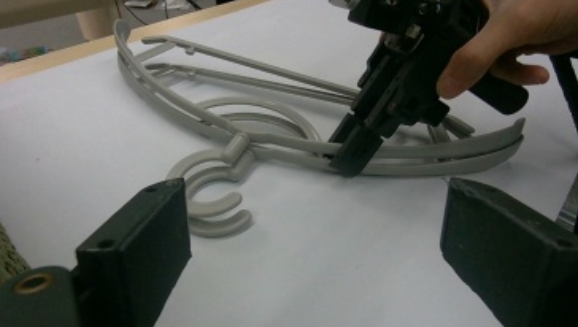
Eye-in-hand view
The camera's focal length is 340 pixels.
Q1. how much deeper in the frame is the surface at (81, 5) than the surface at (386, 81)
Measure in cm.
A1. 118.6 centimetres

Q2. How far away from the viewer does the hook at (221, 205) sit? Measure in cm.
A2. 22.2 centimetres

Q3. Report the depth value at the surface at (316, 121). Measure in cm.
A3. 33.6 centimetres

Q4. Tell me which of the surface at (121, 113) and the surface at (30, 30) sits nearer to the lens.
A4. The surface at (121, 113)

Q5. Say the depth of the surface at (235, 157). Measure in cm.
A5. 26.4 centimetres

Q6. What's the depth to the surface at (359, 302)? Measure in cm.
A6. 20.0 centimetres

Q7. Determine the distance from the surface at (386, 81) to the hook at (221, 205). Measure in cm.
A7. 15.0 centimetres

